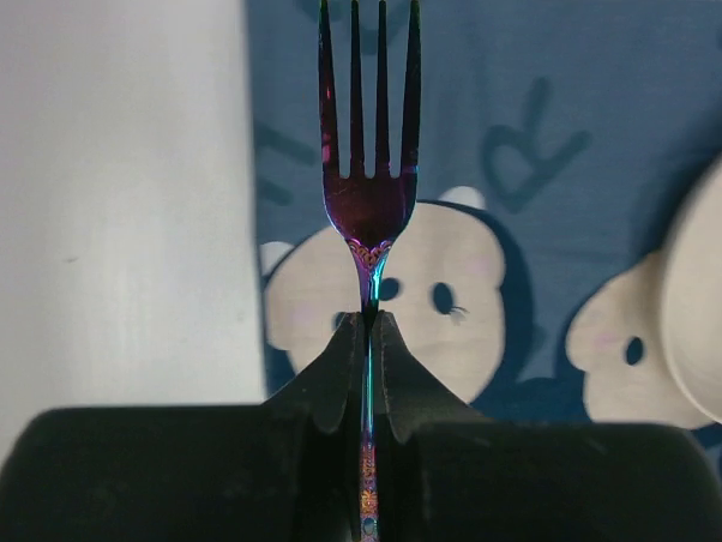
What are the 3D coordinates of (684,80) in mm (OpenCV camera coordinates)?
(165, -97, 233)

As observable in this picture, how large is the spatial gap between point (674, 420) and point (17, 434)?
0.388 metres

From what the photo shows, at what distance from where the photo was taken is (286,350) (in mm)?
252

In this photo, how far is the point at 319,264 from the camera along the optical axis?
0.240 metres

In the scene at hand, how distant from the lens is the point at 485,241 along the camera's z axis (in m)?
0.247

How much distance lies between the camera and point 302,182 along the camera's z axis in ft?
0.745

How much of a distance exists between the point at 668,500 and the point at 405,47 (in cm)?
21.4

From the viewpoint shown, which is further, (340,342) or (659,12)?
(659,12)

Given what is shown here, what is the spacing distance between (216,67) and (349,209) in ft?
0.414

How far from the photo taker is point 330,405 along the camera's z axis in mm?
78

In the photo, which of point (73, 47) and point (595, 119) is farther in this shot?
point (595, 119)

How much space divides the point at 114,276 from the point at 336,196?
0.157 meters

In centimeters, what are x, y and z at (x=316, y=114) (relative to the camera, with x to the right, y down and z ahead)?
(-2.1, -7.3, 21.8)

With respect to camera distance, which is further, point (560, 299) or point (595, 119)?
point (560, 299)

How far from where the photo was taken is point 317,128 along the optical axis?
220 mm

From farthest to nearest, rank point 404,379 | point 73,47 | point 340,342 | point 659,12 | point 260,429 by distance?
point 659,12 → point 73,47 → point 340,342 → point 404,379 → point 260,429

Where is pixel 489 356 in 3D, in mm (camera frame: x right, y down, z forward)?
(74, 49, 268)

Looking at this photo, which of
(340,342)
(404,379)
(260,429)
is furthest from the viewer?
(340,342)

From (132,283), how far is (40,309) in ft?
0.155

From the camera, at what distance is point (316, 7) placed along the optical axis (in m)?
0.205

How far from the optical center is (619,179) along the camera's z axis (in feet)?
0.802

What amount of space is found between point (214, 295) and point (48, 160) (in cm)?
9.6

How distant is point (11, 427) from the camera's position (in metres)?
0.248
